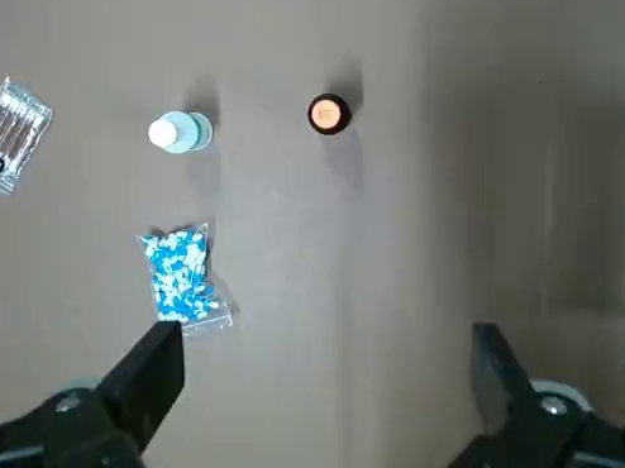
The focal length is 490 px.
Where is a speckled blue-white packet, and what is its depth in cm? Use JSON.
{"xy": [190, 300], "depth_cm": 62.0}
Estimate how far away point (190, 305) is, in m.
0.62
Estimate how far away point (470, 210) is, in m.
0.61
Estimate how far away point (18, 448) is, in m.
0.09
